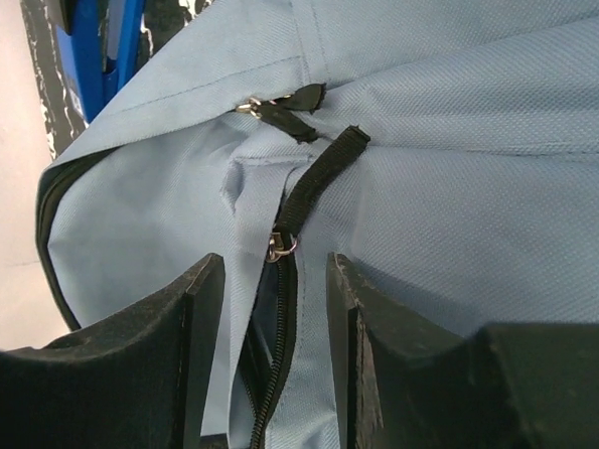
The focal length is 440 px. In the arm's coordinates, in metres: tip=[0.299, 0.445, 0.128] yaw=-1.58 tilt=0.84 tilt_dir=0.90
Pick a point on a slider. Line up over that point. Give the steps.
Slider: pixel (279, 245)
Going straight down, the gripper lands at: (304, 246)
Gap right in the image: about -0.008 m
Gap up in the image: about 0.000 m
Image right, in the arm's axes = (cos(yaw), sin(yaw)) = (cos(-1.58), sin(-1.58)) = (-0.009, -1.000)
Image up, in the arm's axes = (-sin(yaw), cos(yaw)) = (1.000, -0.009)
Move = gap right * image right + gap up * image up = -0.008 * (-0.009, -1.000) + 0.000 * (1.000, -0.009) = (0.000, 0.008) m
New position = tip + move = (0.299, 0.445) + (0.000, 0.008) = (0.299, 0.453) m
Distance to move = sqrt(0.000^2 + 0.008^2) = 0.008 m
Lined up before the move (within 0.02 m)? 0.008 < 0.02, so yes
